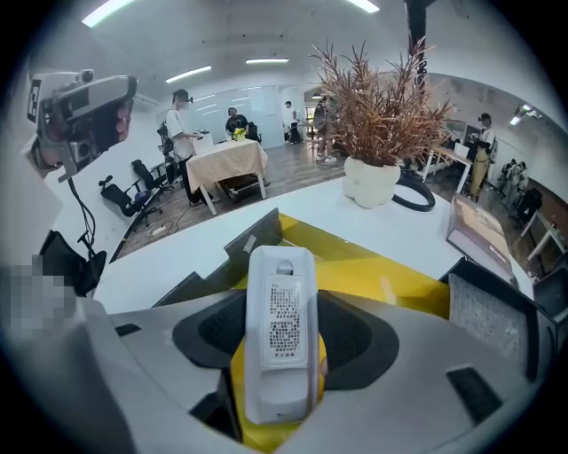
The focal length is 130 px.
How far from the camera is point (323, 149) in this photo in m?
2.853

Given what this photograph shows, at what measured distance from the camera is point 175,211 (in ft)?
7.007

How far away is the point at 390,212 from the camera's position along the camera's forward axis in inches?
8.70

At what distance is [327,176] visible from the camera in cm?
222.3

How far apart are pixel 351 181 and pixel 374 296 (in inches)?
8.16

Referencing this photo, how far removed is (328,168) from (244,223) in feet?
9.033

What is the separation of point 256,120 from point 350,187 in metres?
5.740

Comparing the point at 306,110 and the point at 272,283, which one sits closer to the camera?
the point at 272,283

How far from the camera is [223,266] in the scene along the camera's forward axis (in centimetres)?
13.3

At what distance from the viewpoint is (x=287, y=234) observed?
0.186m

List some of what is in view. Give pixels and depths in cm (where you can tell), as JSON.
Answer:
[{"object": "black ring", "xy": [413, 191]}, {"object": "white remote control", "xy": [282, 324]}, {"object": "potted dry plant", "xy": [377, 116], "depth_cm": 11.9}]

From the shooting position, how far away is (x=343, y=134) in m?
0.190

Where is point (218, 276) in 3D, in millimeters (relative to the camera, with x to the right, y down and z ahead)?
(-68, 52, 131)

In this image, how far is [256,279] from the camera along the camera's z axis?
0.086 meters

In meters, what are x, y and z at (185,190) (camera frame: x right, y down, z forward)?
(-2.408, -0.916, 2.842)

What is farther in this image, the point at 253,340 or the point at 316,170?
the point at 316,170

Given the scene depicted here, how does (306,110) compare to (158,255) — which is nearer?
(158,255)

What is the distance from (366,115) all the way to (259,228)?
0.202 m
